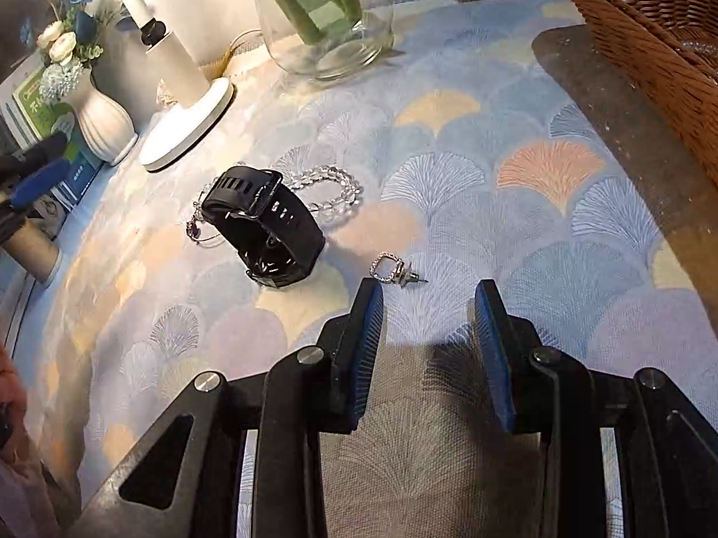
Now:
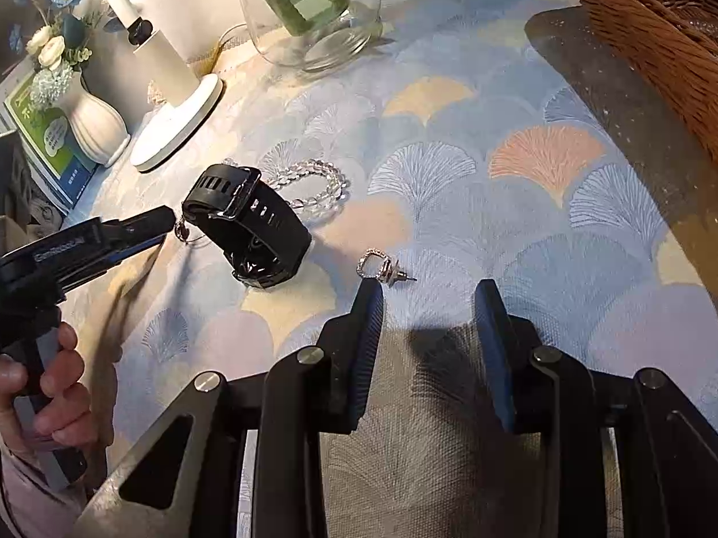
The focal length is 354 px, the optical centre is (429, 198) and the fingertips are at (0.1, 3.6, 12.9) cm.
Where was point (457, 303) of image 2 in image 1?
[465, 303]
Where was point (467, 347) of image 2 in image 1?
[474, 344]
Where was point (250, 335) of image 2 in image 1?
[262, 332]
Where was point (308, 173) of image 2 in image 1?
[321, 179]
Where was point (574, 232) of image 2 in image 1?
[576, 239]
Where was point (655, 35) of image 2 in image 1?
[654, 57]
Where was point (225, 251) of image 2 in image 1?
[239, 251]
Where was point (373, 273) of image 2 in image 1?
[384, 274]
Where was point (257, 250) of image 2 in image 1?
[272, 250]
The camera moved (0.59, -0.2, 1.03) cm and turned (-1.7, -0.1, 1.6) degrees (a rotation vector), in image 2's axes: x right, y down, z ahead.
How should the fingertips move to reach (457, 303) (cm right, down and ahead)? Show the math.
Match in image 1: (465, 303)
Lens distortion: small
Corrected for the turn = (465, 303) rotated by (1.7, 0.1, -1.6) degrees = (468, 291)
Shift in y = 291 - 303 = -12 px
Pixels from centre = 291 - 198 = 93 px
Depth = (focal length * move down - pixels from centre * move ahead) / shift = (354 * (-0.2) - 93 * 1.03) / (-12) = (-70.8 - 95.79) / (-12) = -166.59 / (-12) = 13.9 cm
Right of the camera = (x - centre x) * depth / focal length = (457 - 429) * 13.9 / 354 = 1.1 cm
Down from the camera = (y - centre y) * depth / focal length = (303 - 198) * 13.9 / 354 = 4.1 cm
Offset = (right, down, depth) - fingertips = (1.1, 4.1, 13.9) - (0.1, 3.6, 12.9) = (1.0, 0.5, 1.0) cm
Would the fingertips close on that exact spot? maybe
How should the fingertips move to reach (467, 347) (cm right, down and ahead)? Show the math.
Match in image 1: (474, 344)
Lens distortion: small
Corrected for the turn = (474, 344) rotated by (1.7, 0.1, -1.6) degrees = (478, 331)
Shift in y = 331 - 347 = -16 px
Pixels from centre = 331 - 198 = 133 px
Depth = (focal length * move down - pixels from centre * move ahead) / shift = (354 * (-0.2) - 133 * 1.03) / (-16) = (-70.8 - 136.99) / (-16) = -207.79 / (-16) = 13.0 cm
Right of the camera ~ 1.5 cm
Down from the camera ~ 5.8 cm
Offset = (right, down, depth) - fingertips = (1.5, 5.8, 13.0) - (0.1, 3.6, 12.9) = (1.4, 2.2, 0.1) cm
Would the fingertips close on that exact spot? no
